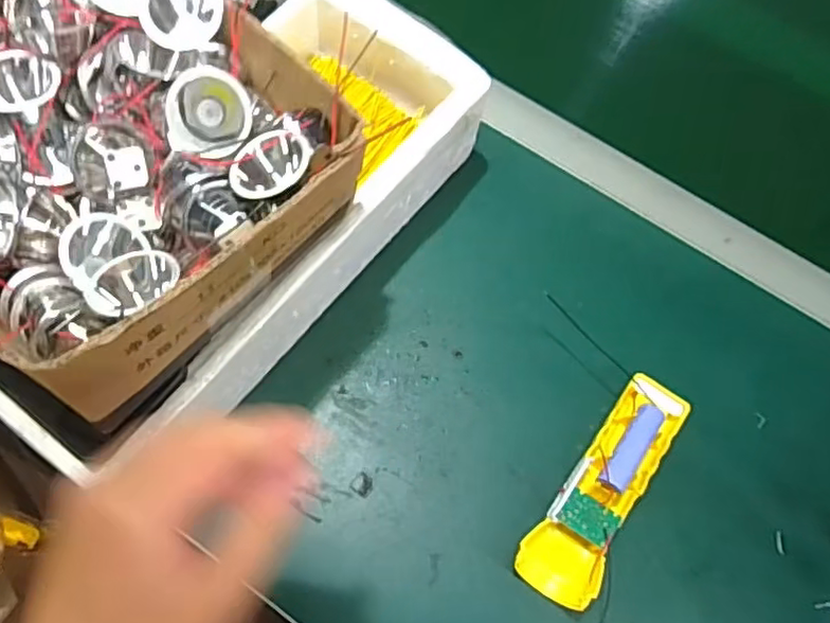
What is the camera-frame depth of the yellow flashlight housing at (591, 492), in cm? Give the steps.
Edges: (675, 393), (544, 599)
Actual size across the line of sight ≈ 16.3 cm
Size in the image = √((675 − 544)² + (599 − 393)²) = 244 px
Focal length ≈ 640 px
Distance = focal length × actual size / size in the image = 640 × 16.3 / 244 = 42.8 cm
